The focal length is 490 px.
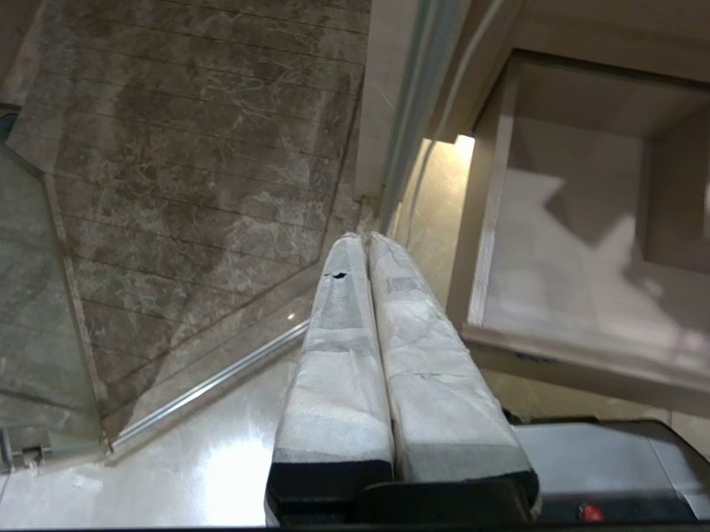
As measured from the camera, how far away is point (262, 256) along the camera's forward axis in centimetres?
83.9

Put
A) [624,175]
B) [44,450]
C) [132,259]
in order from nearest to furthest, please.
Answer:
[44,450], [624,175], [132,259]

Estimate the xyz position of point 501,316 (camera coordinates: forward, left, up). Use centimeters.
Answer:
(64.5, -18.6, -6.5)

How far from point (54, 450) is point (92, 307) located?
27.9 centimetres

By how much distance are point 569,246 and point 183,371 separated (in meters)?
0.608

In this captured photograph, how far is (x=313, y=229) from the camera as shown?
86.4cm

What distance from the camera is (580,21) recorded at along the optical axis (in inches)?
18.52

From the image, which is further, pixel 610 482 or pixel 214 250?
pixel 214 250

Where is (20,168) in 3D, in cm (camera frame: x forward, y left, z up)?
(73.4, 53.0, 15.5)

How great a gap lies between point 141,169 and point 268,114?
0.834ft

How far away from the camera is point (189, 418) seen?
755 millimetres

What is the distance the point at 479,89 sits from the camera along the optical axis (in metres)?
0.587

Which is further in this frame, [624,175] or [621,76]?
[624,175]

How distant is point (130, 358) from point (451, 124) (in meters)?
0.610

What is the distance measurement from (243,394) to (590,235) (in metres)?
0.564

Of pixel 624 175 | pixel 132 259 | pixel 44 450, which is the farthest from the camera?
pixel 132 259

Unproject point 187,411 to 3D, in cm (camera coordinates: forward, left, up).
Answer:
(75.7, 27.0, -23.3)

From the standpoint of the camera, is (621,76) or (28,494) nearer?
(621,76)

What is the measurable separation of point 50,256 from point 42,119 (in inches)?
11.29

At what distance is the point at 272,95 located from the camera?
3.042ft

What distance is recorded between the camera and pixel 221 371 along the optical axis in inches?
30.65

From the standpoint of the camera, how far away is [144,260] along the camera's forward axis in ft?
2.671

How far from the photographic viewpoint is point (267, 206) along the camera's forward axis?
0.866 meters
